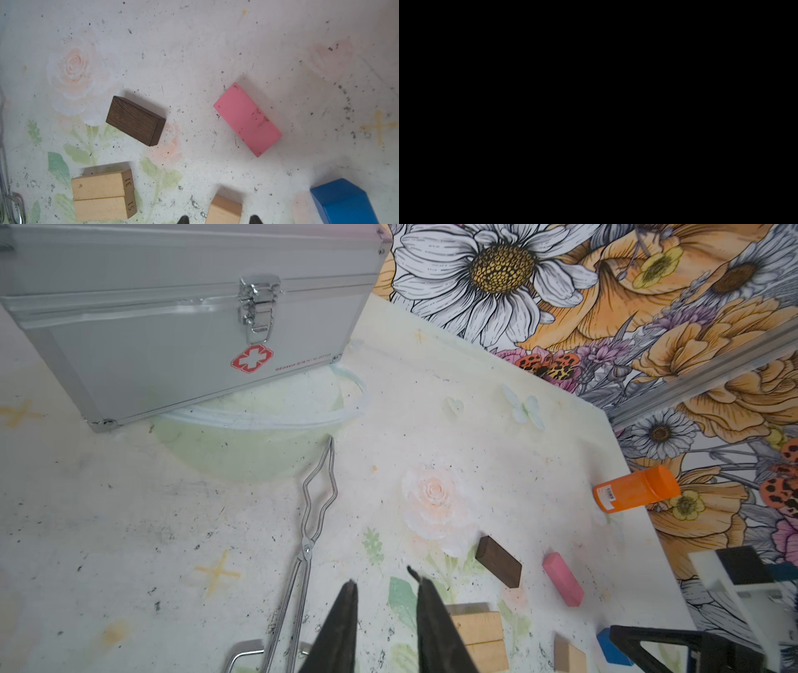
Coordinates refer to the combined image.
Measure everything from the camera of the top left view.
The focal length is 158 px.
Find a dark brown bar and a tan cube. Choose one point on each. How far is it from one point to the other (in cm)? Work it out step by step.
Dark brown bar: pixel (136, 120), depth ~ 16.4 cm
Tan cube: pixel (222, 219), depth ~ 14.4 cm
Gap in the image plane ~ 12.3 cm
Depth gap = 16.4 - 14.4 = 2.0 cm
Straight-line distance = sqrt(gap in the image plane**2 + depth gap**2) = sqrt(12.3**2 + 2.0**2) = 12.5 cm
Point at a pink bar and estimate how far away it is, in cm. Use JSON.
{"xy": [248, 119], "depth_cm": 13.8}
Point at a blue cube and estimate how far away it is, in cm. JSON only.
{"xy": [346, 211], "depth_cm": 11.2}
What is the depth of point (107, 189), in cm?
17.7
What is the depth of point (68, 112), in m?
0.203
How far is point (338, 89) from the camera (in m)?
0.135
